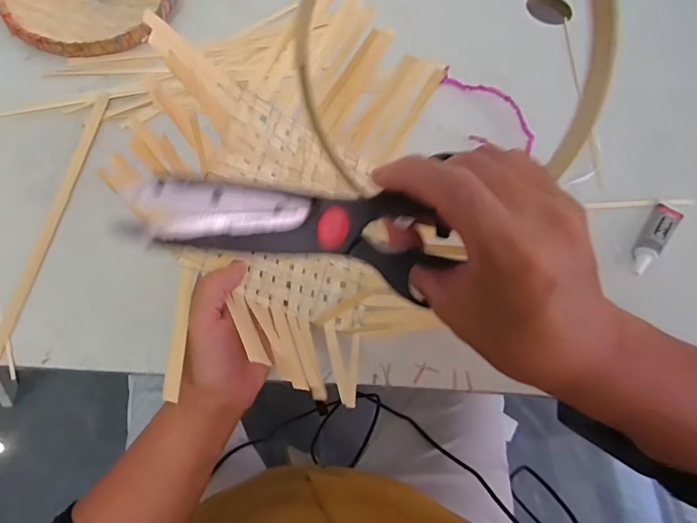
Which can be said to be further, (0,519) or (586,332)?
(0,519)

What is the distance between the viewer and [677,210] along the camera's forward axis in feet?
1.70

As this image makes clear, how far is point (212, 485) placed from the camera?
0.55 metres

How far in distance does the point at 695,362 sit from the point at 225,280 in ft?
0.88

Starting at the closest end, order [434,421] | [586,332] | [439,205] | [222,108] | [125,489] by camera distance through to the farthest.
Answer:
[439,205]
[586,332]
[125,489]
[222,108]
[434,421]

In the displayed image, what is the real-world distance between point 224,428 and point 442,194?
0.23 metres

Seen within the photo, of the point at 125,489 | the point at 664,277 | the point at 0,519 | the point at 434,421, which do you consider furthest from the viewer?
the point at 0,519

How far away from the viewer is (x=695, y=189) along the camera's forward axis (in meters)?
0.56

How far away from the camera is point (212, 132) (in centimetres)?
32.0

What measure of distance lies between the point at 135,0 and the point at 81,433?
964 millimetres

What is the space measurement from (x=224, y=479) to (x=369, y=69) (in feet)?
1.68

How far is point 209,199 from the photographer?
155mm

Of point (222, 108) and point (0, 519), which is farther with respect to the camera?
point (0, 519)

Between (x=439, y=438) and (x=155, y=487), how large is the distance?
17.31 inches

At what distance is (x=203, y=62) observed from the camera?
0.31 meters

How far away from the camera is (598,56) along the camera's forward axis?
276mm

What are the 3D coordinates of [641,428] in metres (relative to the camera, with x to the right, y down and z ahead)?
(0.145, 0.084, 0.259)

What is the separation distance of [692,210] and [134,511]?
1.933 ft

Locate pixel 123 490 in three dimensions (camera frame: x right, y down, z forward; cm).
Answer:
(-15.3, 15.4, 28.8)

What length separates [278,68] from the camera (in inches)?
14.42

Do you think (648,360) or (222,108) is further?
(222,108)

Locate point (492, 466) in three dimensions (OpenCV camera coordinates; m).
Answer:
(0.177, 0.264, 0.632)

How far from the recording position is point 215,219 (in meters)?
0.16
